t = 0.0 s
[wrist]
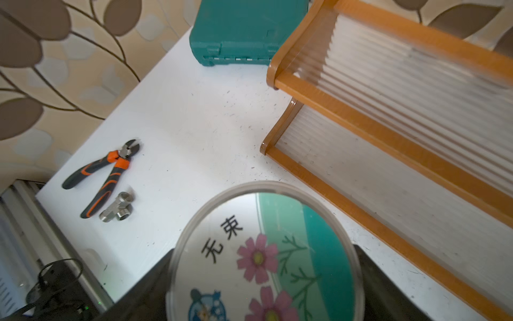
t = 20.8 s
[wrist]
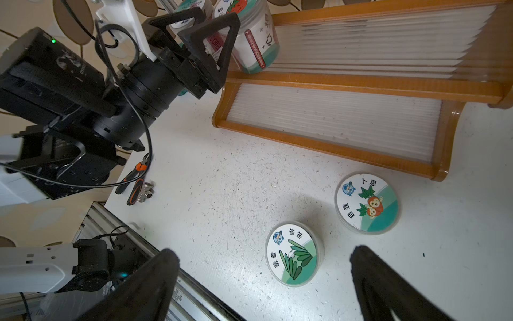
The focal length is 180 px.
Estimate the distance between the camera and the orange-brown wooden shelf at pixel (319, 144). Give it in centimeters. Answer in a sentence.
The distance from the camera to the orange-brown wooden shelf at pixel (319, 144) is 39 cm.

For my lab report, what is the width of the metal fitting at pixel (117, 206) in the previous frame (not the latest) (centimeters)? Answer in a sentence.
The physical width of the metal fitting at pixel (117, 206) in the previous frame (not the latest) comes out to 4 cm.

